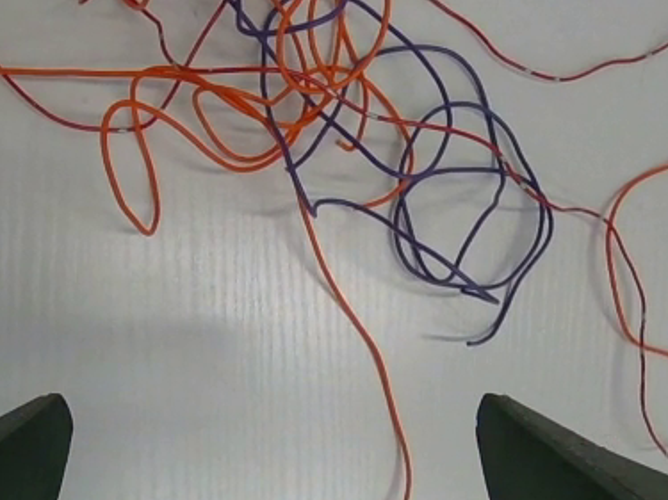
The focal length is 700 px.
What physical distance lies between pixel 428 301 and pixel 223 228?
86 mm

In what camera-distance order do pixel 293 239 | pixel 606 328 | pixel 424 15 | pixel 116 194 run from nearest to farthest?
pixel 116 194 < pixel 293 239 < pixel 424 15 < pixel 606 328

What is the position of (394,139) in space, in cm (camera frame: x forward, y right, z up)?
(27.3, 2.2, 4.1)

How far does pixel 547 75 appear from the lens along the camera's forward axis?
11.76 inches

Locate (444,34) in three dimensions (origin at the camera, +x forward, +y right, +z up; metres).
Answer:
(0.281, 0.041, 0.081)

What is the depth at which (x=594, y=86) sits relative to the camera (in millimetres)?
307

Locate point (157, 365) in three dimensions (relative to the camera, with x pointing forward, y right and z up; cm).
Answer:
(23.7, -6.2, -4.0)

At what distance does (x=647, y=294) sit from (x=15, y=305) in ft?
0.856

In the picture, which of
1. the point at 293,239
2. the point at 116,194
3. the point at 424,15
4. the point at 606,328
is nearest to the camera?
the point at 116,194

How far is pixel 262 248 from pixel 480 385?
0.107 meters

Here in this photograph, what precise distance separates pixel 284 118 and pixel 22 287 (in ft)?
0.354

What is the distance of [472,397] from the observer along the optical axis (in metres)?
0.284

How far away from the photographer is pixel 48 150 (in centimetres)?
22.6

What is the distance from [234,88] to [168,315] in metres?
0.079

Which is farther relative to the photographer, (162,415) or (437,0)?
(437,0)

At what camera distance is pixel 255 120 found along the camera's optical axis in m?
0.252

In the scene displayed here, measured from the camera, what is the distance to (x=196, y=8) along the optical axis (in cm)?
24.6

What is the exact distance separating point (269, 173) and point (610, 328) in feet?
0.541

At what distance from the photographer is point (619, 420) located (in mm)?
312

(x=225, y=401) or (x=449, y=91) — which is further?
(x=449, y=91)

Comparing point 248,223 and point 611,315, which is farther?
point 611,315

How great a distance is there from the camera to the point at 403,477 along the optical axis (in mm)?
272

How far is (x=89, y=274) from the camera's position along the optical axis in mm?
230
